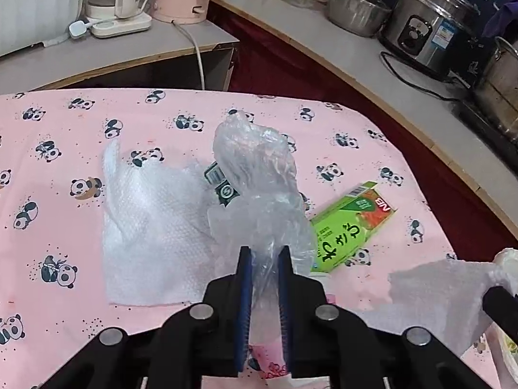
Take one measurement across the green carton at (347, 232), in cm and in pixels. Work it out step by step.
Actual size ≈ 5.3 cm
Edge pixels: (329, 206), (359, 248)
Size in the image = sqrt((359 - 329)^2 + (248 - 206)^2) = 52 px
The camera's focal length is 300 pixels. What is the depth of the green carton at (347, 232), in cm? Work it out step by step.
Distance from the camera = focal length * actual size / size in the image = 300 * 5.3 / 52 = 30.6 cm
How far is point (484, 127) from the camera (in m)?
0.53
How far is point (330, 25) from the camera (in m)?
0.73
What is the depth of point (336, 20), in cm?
74.8
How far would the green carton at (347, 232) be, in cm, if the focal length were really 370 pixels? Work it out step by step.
Distance from the camera = focal length * actual size / size in the image = 370 * 5.3 / 52 = 37.7 cm
